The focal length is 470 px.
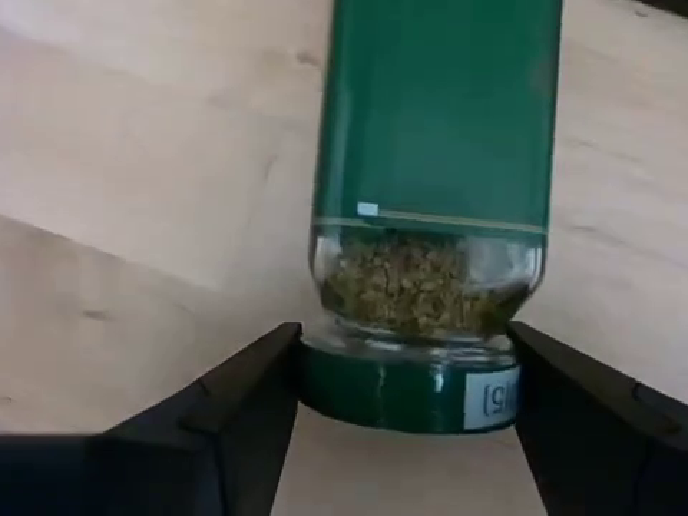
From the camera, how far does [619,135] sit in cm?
11.8

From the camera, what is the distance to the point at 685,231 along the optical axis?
0.116 metres

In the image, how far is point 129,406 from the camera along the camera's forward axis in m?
0.121

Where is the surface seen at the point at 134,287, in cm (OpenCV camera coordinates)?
(-5.5, 0.8, 12.3)

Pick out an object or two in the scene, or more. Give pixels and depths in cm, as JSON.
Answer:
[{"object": "green-labelled jar", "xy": [435, 215], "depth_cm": 8.5}]

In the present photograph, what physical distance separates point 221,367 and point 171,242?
55 millimetres

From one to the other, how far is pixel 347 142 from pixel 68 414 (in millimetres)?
102

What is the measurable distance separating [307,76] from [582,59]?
0.072 metres

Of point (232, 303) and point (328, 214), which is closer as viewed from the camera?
point (328, 214)

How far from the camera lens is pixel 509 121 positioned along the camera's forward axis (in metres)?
0.087

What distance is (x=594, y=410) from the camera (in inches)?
2.68

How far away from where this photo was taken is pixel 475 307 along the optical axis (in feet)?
0.279

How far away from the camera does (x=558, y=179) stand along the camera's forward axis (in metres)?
0.118

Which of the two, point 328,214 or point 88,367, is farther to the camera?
point 88,367

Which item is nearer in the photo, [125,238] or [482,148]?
[482,148]

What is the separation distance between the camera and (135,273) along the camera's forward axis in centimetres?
12.3

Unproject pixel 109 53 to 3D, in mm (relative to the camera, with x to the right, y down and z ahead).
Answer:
(-63, -55, 126)

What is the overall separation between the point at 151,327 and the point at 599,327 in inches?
4.55
